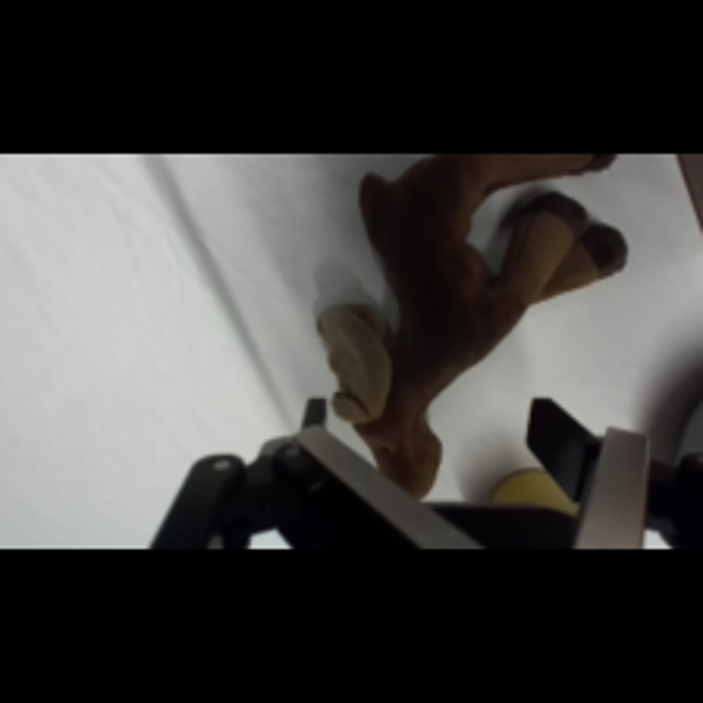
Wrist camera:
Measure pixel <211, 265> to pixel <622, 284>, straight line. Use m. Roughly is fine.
roughly 0.25 m

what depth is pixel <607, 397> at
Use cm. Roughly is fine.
roughly 25 cm

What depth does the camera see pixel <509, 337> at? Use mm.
roughly 242 mm

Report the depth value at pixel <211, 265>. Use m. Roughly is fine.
roughly 0.24 m

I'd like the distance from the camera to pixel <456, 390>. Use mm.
roughly 256 mm

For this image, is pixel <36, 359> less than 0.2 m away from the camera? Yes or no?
no

